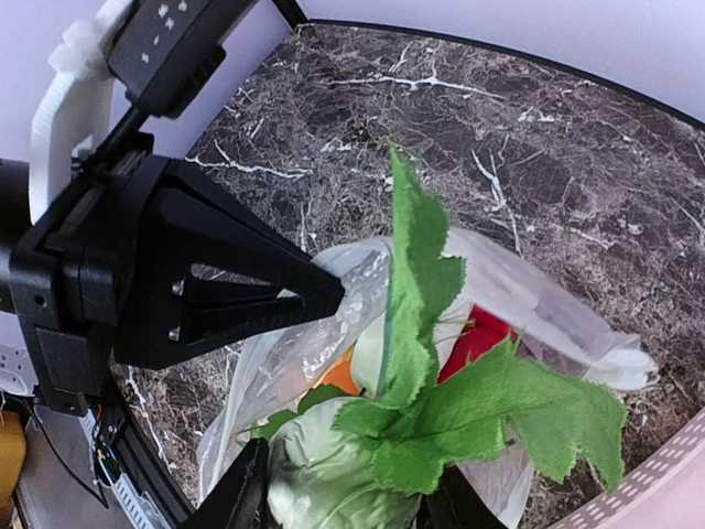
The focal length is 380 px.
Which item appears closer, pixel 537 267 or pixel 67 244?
pixel 67 244

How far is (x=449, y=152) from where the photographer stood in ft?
1.308

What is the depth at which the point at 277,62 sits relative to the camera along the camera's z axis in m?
0.610

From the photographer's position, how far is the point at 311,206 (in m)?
0.452

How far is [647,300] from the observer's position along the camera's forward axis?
0.262m

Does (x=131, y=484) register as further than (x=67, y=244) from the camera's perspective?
Yes

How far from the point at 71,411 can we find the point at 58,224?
0.196 ft

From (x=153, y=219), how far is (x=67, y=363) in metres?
0.047

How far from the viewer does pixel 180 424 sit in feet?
1.380

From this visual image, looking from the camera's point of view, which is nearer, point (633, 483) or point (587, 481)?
point (633, 483)

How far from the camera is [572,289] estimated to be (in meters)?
0.298

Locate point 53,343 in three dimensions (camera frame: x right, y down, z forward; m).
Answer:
(-0.073, 0.020, 0.075)

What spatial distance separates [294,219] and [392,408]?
1.300ft

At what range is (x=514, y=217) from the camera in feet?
1.127

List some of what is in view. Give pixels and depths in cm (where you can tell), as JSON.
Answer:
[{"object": "open bag", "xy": [332, 322]}, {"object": "radish", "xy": [331, 474], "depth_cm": 7.2}, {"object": "red ball", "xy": [478, 336]}]

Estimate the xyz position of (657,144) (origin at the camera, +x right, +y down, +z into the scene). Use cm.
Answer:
(34.1, -13.0, 29.6)

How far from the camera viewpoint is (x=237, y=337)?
0.137 metres

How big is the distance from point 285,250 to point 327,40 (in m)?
0.588
